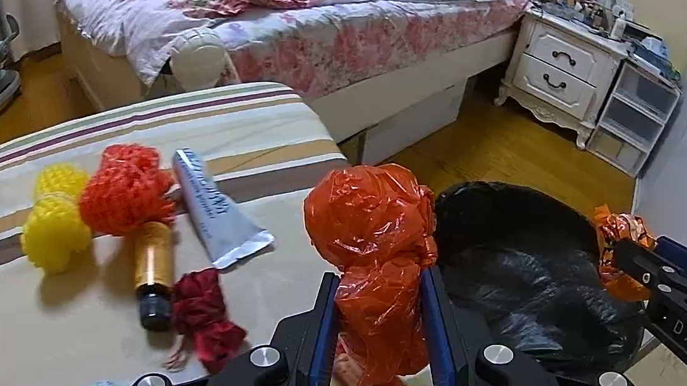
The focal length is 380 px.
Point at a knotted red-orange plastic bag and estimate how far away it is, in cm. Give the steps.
Position in the image: (375, 244)
Edges: (355, 166), (420, 370)
Size in pixels = sqrt((420 - 355)^2 + (370 - 166)^2) = 214 px
Actual size ≈ 7.2 cm
Depth = focal length * actual size / size in pixels = 380 * 7.2 / 214 = 12.8 cm
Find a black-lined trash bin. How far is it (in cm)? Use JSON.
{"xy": [524, 287], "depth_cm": 45.2}
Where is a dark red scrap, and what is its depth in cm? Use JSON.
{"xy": [203, 322], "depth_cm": 17.5}
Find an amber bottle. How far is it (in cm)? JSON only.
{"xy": [154, 269], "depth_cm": 19.0}
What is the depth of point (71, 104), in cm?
141.8
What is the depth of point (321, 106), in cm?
88.5
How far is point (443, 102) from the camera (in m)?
1.51
